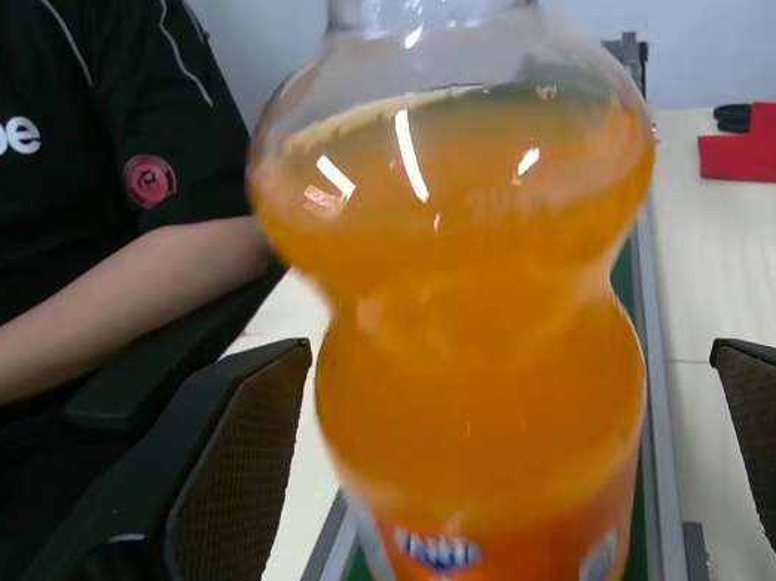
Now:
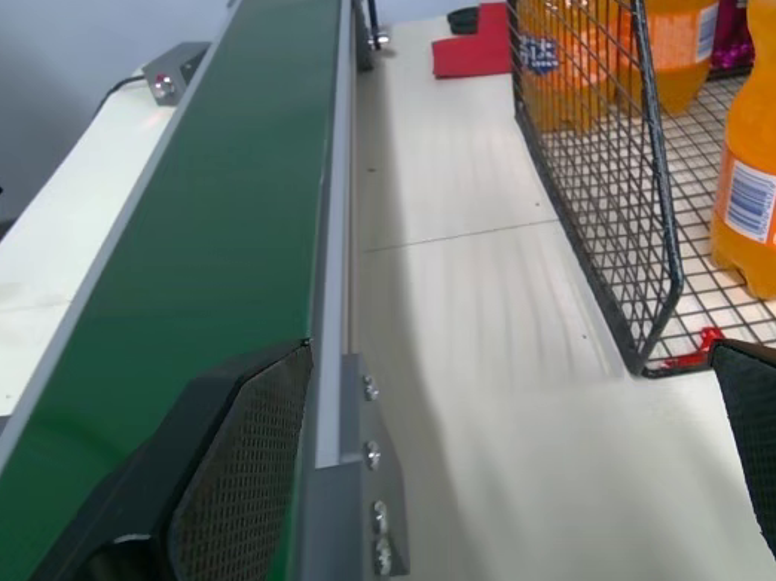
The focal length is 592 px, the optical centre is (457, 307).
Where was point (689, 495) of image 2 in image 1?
out of view
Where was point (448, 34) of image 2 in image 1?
[715, 131]
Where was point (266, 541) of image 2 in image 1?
on the gripper
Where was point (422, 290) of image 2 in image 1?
[691, 416]
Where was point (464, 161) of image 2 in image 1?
[736, 276]
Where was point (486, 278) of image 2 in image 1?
hidden
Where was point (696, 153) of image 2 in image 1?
out of view
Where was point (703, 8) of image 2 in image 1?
out of view
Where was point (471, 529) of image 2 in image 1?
out of view
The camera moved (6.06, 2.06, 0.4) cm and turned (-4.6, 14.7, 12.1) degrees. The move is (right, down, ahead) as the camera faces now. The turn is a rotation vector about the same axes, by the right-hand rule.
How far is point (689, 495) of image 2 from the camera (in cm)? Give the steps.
Match in image 1: out of view, so can't triangulate
Depth ~ 20.1 cm
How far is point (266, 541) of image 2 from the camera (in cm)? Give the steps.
Match in image 1: it moves with the camera, so can't triangulate
Depth ~ 7.8 cm
